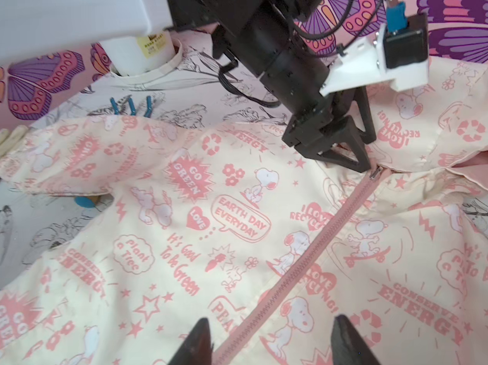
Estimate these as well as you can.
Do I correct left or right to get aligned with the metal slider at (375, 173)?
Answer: right
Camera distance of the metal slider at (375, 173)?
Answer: roughly 0.311 metres
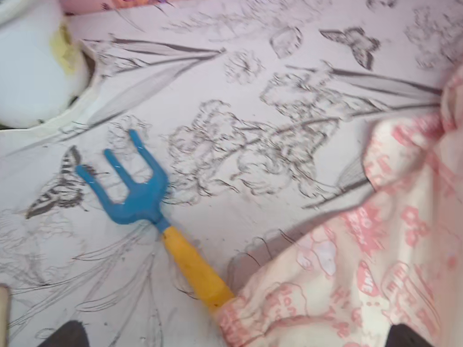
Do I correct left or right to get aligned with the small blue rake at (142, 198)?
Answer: left
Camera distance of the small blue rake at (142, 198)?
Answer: roughly 0.317 metres
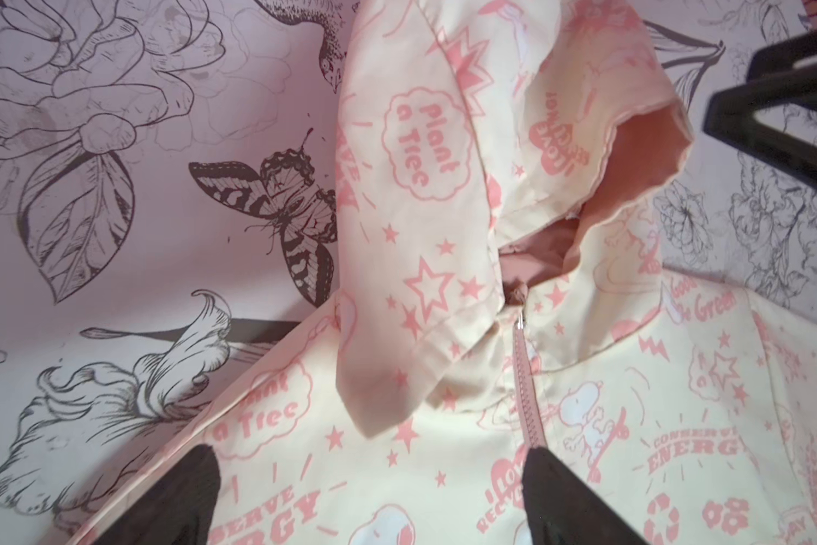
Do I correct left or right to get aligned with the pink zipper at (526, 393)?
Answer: right
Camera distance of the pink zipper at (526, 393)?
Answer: roughly 0.212 metres
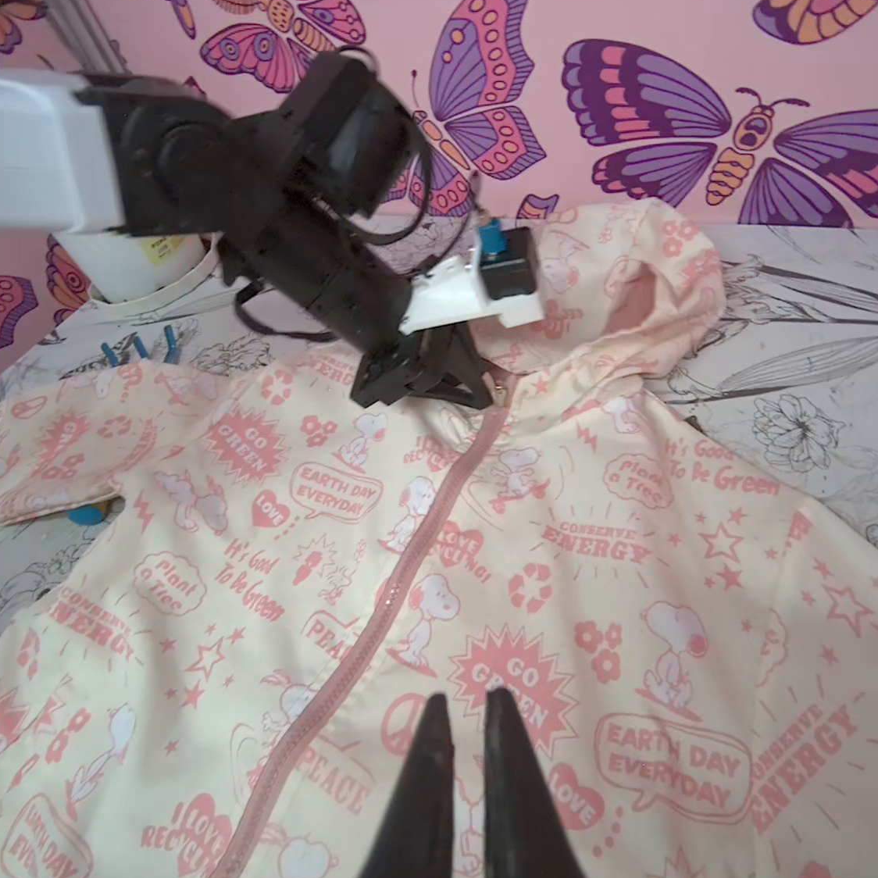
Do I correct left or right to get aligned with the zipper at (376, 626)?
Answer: left
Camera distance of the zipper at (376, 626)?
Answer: roughly 0.327 metres
